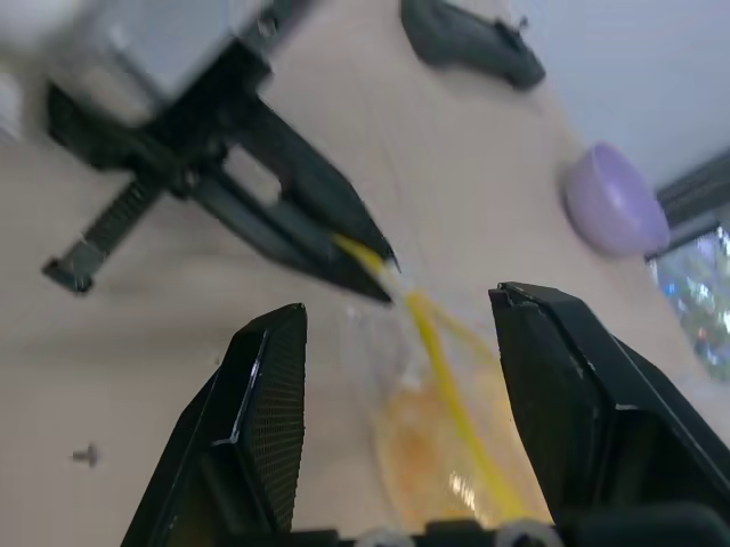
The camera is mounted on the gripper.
From the lens, the spot at pixel column 290, row 423 is about 0.081 m away.
The spot at pixel column 272, row 247 is at a depth of 0.151 m.
In this image, the spot at pixel column 593, row 209 is behind the spot at pixel column 386, row 487 by roughly 0.247 m.
As for the spot at pixel column 120, row 211 and the spot at pixel column 191, row 455, the farther away is the spot at pixel column 120, row 211.
Seen from the camera, the spot at pixel column 265, row 486 lies at a depth of 0.066 m.
Straight-line distance, the spot at pixel column 386, row 487 to the spot at pixel column 191, row 455: 0.182 m.
Straight-line distance, the spot at pixel column 265, row 486 to the spot at pixel column 272, row 247: 0.095 m.
